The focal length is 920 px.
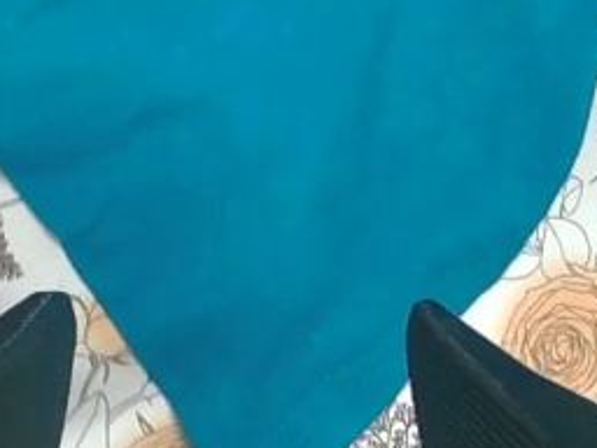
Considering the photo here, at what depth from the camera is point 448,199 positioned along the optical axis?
21.9 cm

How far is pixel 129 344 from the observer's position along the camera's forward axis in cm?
19.8

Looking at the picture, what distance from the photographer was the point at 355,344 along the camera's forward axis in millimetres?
217

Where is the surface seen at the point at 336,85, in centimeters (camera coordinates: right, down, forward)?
(0.8, -3.1, 20.4)

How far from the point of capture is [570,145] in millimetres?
229

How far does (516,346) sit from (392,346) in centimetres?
3.7

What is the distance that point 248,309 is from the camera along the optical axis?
20.6cm

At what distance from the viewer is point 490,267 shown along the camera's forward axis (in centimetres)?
22.7

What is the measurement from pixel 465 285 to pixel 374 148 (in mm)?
42

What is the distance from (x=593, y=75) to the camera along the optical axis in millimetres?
228

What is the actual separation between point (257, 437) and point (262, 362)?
18 millimetres

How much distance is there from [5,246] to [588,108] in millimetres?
143

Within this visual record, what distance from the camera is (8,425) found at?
0.108m

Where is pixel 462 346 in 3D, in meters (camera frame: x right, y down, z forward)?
(0.021, 0.016, 0.120)

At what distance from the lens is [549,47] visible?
0.729ft

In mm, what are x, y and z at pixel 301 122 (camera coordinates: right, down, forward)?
(1, -22, 203)
